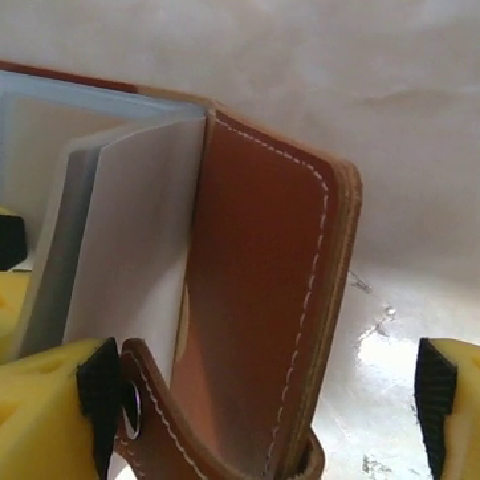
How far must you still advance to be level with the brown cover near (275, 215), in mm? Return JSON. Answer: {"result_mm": 24}
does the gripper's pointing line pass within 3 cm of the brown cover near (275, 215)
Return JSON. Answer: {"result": true}
